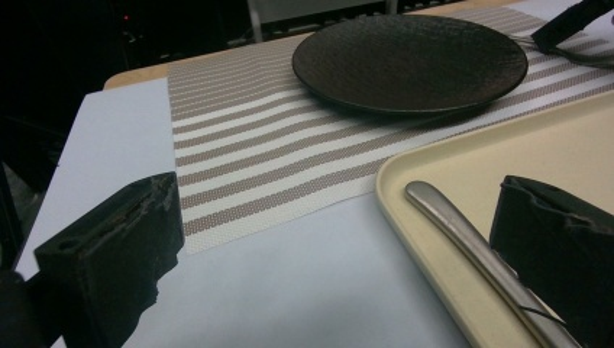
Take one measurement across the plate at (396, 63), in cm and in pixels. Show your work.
Actual span ~ 20.0 cm
Edges: (293, 64), (527, 64)
Span in pixels = 527 - 293 = 234 px
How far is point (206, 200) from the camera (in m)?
0.208
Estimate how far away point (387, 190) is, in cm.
19.4
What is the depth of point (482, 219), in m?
0.176
